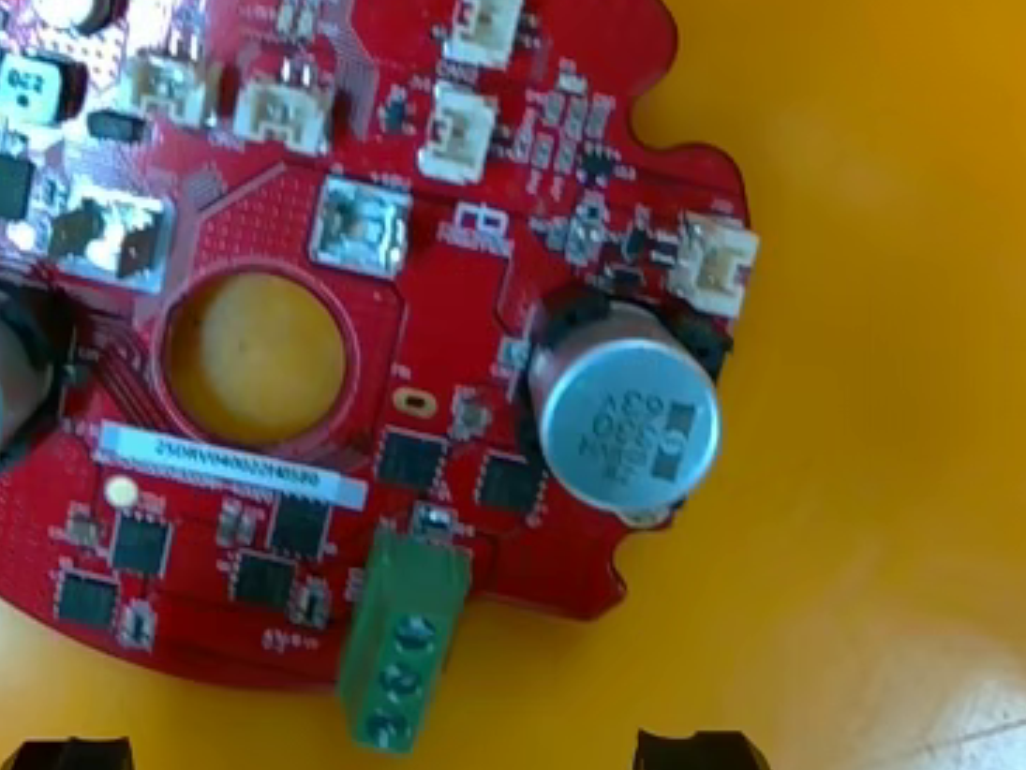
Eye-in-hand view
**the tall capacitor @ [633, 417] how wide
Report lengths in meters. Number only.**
0.018

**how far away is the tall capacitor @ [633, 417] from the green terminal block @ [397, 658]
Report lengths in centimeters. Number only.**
3.2

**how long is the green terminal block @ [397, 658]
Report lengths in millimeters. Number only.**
20

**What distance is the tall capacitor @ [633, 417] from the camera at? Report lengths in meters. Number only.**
0.094

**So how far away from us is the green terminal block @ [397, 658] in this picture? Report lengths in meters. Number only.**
0.103

